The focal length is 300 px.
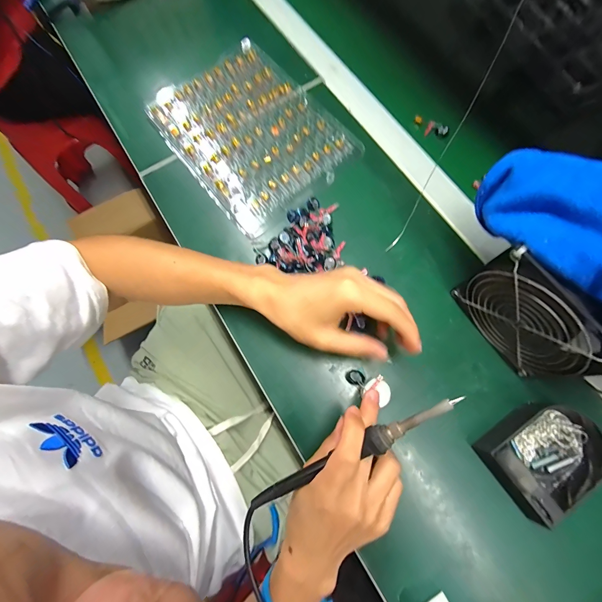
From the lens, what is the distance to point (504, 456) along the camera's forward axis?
26.8cm

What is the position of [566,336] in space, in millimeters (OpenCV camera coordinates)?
(213, 28, 238)

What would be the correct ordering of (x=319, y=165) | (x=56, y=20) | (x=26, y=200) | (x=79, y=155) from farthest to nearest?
(x=79, y=155), (x=26, y=200), (x=56, y=20), (x=319, y=165)

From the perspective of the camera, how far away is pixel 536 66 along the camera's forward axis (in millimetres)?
438

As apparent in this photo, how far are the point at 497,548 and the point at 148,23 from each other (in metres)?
0.867

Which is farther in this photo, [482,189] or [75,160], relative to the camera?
[75,160]

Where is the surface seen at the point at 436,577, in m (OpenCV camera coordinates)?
(0.126, 0.256, 0.275)

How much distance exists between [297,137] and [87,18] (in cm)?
42.8

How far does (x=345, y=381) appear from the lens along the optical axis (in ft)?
1.060

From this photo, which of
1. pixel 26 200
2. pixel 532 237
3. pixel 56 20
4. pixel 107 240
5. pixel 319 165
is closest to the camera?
pixel 532 237

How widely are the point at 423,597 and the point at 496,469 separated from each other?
0.441ft

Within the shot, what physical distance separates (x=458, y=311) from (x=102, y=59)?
0.673 meters

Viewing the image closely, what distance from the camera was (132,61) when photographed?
517mm

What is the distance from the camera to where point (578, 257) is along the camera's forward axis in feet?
0.669

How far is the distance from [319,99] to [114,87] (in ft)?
1.247

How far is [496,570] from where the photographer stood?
0.924 ft

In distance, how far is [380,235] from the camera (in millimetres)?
366

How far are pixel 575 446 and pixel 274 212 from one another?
407 mm

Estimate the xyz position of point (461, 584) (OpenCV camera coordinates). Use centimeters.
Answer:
(14.8, 26.3, 27.5)

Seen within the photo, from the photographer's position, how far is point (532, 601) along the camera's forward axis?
283mm

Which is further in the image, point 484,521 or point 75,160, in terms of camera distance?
point 75,160

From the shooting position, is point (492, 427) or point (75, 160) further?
point (75, 160)

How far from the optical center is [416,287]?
1.161ft
